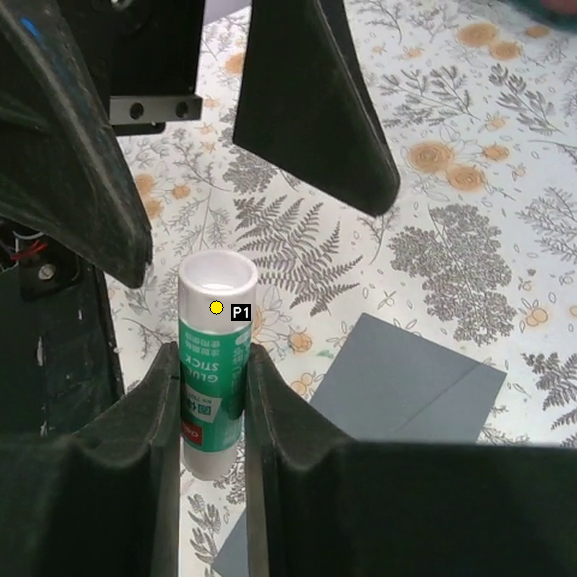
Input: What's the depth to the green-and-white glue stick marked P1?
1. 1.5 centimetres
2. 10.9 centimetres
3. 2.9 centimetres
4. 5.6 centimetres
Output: 2. 10.9 centimetres
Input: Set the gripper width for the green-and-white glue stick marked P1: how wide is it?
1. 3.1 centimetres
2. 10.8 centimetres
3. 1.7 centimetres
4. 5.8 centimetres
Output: 3. 1.7 centimetres
